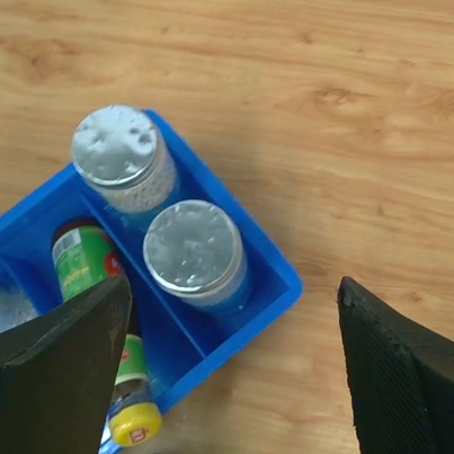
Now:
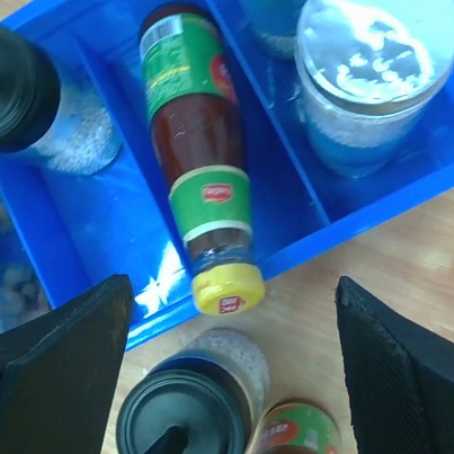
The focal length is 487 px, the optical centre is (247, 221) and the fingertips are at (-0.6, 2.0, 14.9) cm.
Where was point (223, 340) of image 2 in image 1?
out of view
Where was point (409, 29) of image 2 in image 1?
[206, 242]
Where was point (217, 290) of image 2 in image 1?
[126, 426]
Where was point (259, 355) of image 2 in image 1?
out of view
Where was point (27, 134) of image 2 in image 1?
out of view
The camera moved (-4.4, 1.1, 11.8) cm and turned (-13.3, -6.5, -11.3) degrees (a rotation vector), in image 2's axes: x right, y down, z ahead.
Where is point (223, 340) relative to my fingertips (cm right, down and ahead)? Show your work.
Match in image 1: out of view, so can't triangulate
Estimated depth ≈ 29.9 cm
Right of the camera = (x - centre x) · depth / focal length = (223 - 247) · 29.9 / 487 = -1.5 cm
Down from the camera = (y - centre y) · depth / focal length = (340 - 221) · 29.9 / 487 = 7.3 cm
Offset = (right, down, depth) - fingertips = (-1.5, 7.3, 29.9) - (-0.6, 2.0, 14.9) = (-0.9, 5.3, 15.0) cm
If I closed now, would that point be between the fingertips? no
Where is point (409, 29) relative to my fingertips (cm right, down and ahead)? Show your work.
Match in image 1: (206, 242)
Lens distortion: small
Without the rotation = (206, 242) rotated by (13.3, 6.5, 11.3) degrees = (269, 125)
Disparity in x = 269 - 409 = -140 px
Pixels from centre = 269 - 247 = 22 px
Depth = (focal length · move right - pixels from centre · move ahead) / disparity = (487 · (-4.4) - 22 · 11.8) / (-140) = (-2142.8 - 259.6) / (-140) = -2402.4 / (-140) = 17.2 cm
Right of the camera = (x - centre x) · depth / focal length = (409 - 247) · 17.2 / 487 = 5.7 cm
Down from the camera = (y - centre y) · depth / focal length = (29 - 221) · 17.2 / 487 = -6.8 cm
Offset = (right, down, depth) - fingertips = (5.7, -6.8, 17.2) - (-0.6, 2.0, 14.9) = (6.3, -8.8, 2.3) cm
If I closed now, would that point be between the fingertips? no
